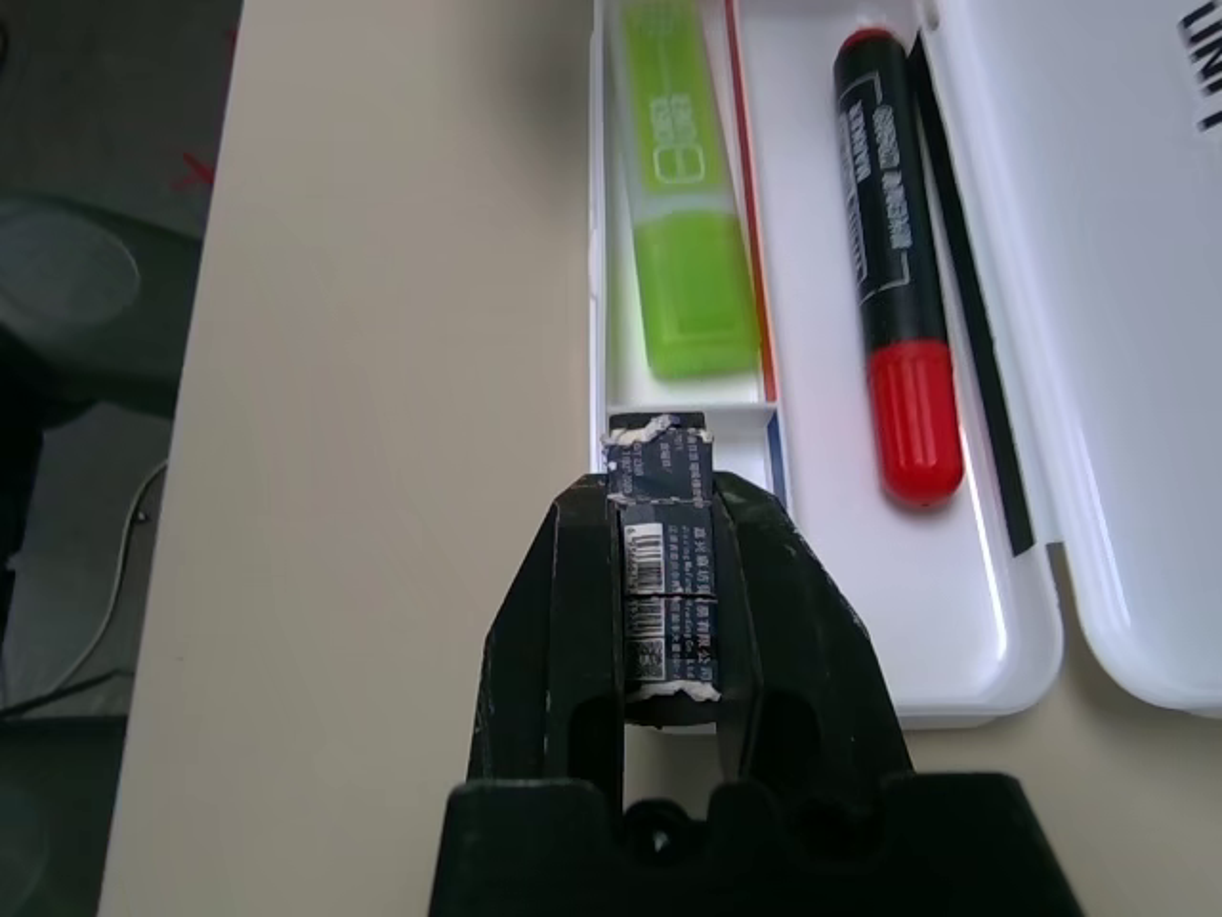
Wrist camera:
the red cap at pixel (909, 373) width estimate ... 16 millimetres.
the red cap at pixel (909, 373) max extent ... 34 millimetres.
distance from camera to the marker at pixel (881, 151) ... 175 millimetres.
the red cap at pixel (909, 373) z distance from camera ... 156 millimetres.
